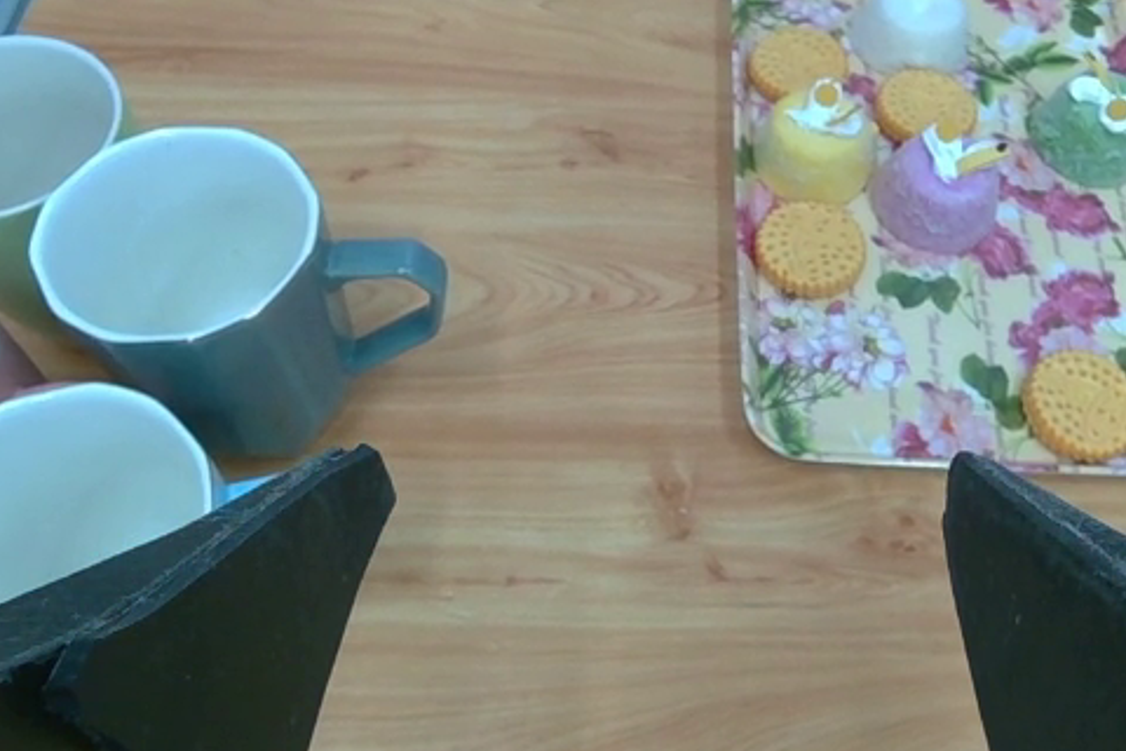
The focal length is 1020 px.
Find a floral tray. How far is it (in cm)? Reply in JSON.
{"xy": [880, 369], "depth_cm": 42.4}
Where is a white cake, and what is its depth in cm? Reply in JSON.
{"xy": [909, 22], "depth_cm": 49.2}
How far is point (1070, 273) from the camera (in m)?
0.456
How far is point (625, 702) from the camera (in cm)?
35.5
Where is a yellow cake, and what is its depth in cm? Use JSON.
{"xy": [819, 134], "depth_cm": 44.7}
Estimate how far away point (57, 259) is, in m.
0.304
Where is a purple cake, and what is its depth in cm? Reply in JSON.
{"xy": [937, 186], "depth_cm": 43.6}
